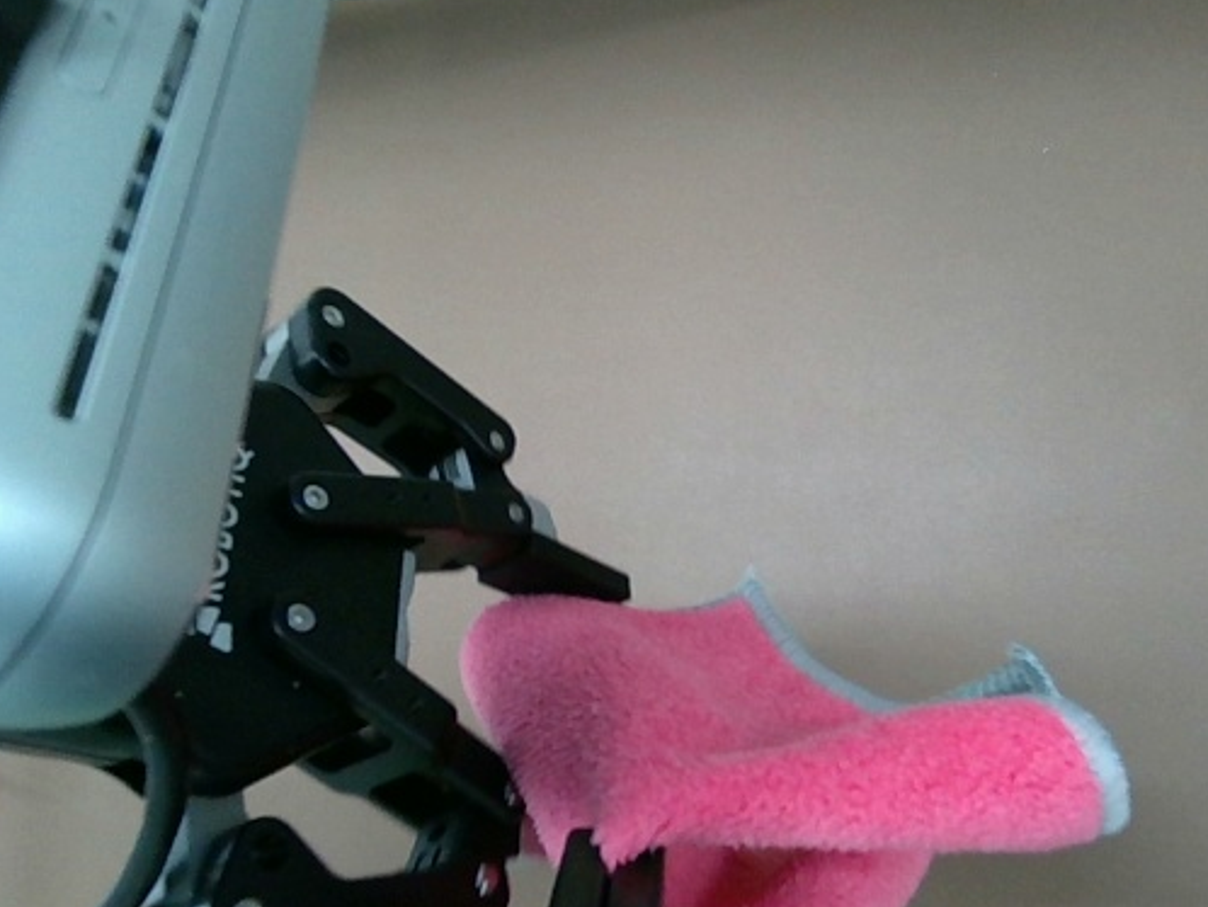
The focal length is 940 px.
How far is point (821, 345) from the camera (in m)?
0.508
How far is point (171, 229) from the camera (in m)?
0.097
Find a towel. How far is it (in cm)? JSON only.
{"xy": [799, 796], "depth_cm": 16.4}
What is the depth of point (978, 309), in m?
0.481
